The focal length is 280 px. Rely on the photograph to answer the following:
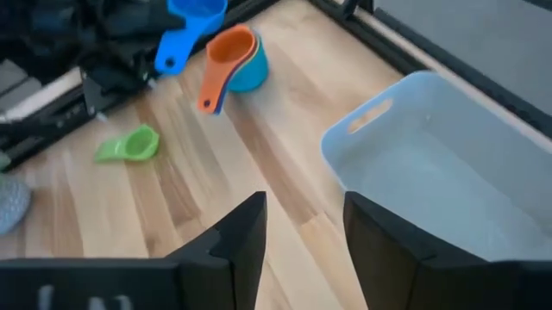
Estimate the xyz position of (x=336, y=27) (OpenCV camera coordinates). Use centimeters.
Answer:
(9.3, -20.6, 44.3)

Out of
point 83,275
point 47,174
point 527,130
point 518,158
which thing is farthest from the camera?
point 47,174

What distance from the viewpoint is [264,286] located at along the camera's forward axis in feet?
0.964

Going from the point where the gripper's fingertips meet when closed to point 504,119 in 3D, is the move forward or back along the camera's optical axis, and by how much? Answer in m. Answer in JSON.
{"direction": "forward", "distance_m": 0.114}

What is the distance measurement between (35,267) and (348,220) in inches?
3.33

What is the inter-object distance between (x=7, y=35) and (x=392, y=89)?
0.393 meters

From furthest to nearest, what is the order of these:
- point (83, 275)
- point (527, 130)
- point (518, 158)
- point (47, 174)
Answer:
1. point (47, 174)
2. point (527, 130)
3. point (518, 158)
4. point (83, 275)

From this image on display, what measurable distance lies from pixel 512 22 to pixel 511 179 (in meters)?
1.539

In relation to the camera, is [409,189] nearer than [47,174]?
Yes

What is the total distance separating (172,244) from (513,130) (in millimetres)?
364

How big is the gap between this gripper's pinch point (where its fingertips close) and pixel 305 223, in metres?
0.213

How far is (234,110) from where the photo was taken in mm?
419

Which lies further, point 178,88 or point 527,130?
point 178,88

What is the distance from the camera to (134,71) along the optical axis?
1.571ft

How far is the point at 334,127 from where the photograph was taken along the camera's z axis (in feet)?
0.893

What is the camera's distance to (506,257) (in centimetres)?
25.0

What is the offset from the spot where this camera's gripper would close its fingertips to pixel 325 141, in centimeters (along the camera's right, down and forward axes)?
(3.6, -3.3, 17.0)

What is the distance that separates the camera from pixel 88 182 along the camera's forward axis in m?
0.428

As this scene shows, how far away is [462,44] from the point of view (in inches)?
52.37

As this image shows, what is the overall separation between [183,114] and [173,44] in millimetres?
158

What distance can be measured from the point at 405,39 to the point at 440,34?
1270 millimetres

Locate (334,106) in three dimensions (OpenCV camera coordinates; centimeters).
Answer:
(7.5, -6.7, 37.6)

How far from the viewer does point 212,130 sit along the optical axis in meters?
0.411

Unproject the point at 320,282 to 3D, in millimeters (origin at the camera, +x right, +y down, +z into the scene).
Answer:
(42, 127, 281)

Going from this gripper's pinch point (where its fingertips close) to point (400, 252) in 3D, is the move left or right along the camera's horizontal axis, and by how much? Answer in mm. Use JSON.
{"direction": "right", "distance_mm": 18}

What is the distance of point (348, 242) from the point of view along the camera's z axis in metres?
0.097

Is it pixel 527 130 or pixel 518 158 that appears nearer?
pixel 518 158
